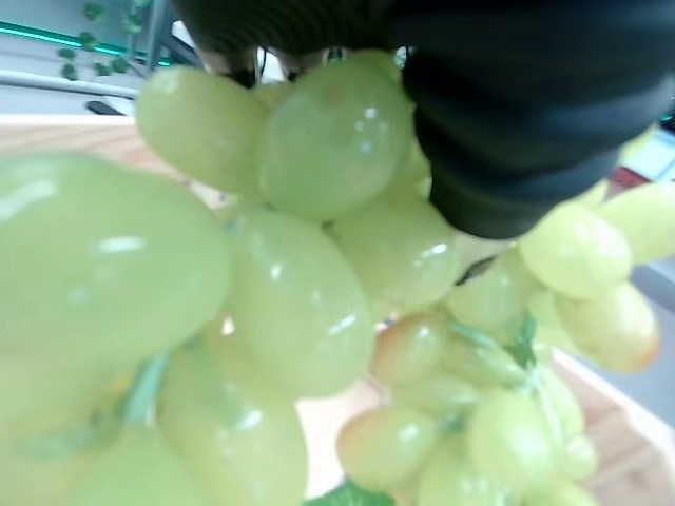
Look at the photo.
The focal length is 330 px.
1. Tell me whether pixel (396, 57) is closer to the camera than pixel (542, 332).
yes
2. Not the pixel distance, the real one: how far is pixel (394, 220) from pixel (542, 332), in cm?
6.7
3. Pixel (394, 220) — depth, in cm?
6.7
4. I need the depth offset of pixel (434, 434) relative to pixel (262, 16), please. Measure in cm.
3.3
5. Say the depth of pixel (625, 333). Measure in cm.
8.3
6. distance from pixel (434, 434) to pixel (396, 57), in cm?
9.4
7. Pixel (604, 481) is how far from pixel (262, 16), in cm?
25.0
